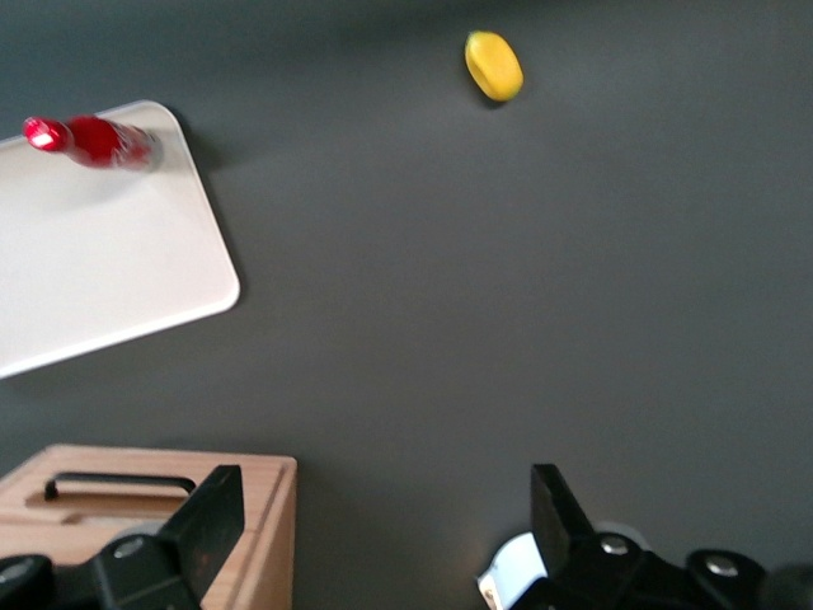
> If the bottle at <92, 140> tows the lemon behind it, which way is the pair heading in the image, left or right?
left
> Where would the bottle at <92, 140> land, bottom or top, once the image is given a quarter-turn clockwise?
top
